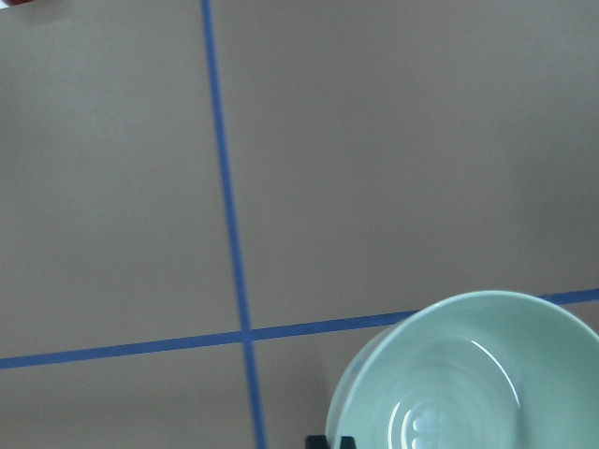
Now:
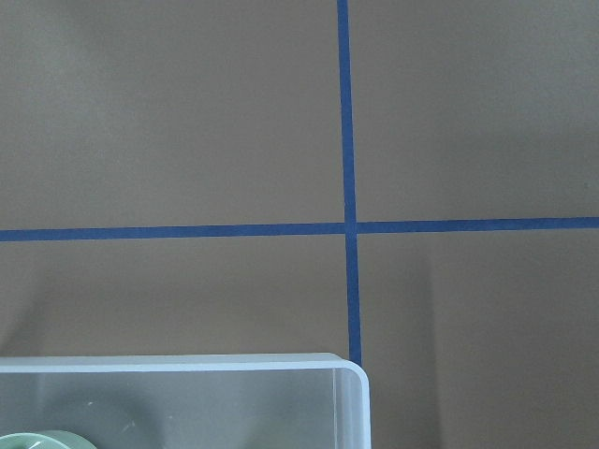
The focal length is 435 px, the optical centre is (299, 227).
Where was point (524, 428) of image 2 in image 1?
out of view
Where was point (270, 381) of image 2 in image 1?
out of view
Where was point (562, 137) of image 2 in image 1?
[539, 191]
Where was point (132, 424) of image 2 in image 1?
out of view
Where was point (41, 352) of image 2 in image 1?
out of view
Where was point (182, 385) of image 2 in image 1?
out of view
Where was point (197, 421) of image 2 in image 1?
out of view
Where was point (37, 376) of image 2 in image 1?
out of view
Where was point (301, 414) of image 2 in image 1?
out of view
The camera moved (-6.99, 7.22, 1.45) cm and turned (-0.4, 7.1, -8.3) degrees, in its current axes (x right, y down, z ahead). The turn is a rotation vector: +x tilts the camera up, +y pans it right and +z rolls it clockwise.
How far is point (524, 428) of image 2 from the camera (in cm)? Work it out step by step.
Same point in image 1: out of view, so can't triangulate
Depth ≈ 34.9 cm
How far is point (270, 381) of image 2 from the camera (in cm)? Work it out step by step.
Same point in image 1: out of view, so can't triangulate
Depth ≈ 35.9 cm
